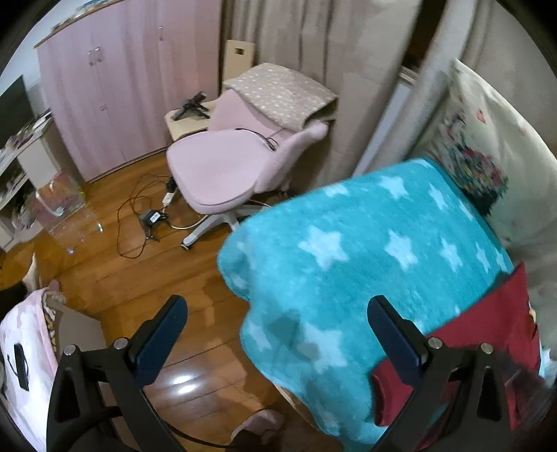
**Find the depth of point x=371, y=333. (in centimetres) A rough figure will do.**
19 centimetres.

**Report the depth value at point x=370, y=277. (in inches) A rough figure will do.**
9 inches.

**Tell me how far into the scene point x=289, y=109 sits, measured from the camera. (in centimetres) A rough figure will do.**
75 centimetres.

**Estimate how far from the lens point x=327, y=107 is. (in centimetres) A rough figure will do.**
69 centimetres.

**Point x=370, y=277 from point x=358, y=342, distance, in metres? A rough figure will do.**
0.07 metres.

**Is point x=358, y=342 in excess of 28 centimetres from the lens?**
No.

